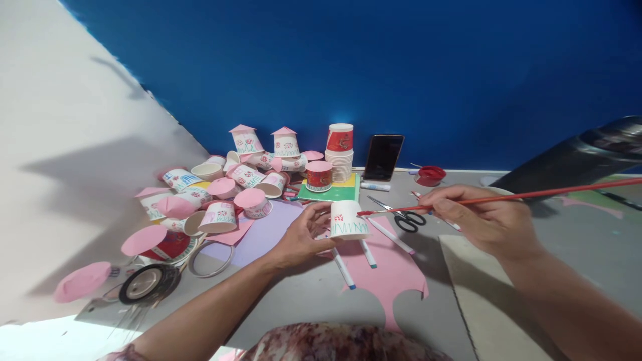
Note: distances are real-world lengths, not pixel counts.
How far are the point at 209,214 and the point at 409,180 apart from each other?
1.689ft

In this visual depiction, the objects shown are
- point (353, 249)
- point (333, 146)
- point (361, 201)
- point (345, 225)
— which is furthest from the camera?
point (361, 201)

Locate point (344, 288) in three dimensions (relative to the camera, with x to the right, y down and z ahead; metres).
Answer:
(0.049, 0.241, 0.272)

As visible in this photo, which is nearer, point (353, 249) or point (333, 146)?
point (353, 249)

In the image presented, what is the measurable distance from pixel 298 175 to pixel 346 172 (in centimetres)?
14.6

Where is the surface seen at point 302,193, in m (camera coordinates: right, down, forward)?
(-0.033, 0.041, 0.432)

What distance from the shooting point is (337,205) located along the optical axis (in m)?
0.280

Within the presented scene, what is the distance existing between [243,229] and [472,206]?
39.9 centimetres

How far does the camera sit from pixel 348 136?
355 mm

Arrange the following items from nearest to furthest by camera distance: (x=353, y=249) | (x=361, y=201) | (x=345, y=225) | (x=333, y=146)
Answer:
(x=345, y=225), (x=353, y=249), (x=333, y=146), (x=361, y=201)

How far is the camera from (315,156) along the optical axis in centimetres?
43.1

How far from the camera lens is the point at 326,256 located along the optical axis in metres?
0.308

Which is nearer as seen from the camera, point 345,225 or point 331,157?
point 345,225

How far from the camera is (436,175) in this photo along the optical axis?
16.85 inches

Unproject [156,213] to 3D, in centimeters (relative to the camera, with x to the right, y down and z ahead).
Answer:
(-33.3, 8.8, 33.5)

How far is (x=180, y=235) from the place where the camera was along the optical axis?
31.2 centimetres

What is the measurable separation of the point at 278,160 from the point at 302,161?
2.44 inches

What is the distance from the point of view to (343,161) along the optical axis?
0.405 meters

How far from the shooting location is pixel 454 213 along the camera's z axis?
168mm

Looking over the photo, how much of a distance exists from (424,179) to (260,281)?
18.40 inches

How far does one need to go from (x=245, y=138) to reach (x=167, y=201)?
22.9 cm

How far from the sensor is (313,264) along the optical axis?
0.299 metres
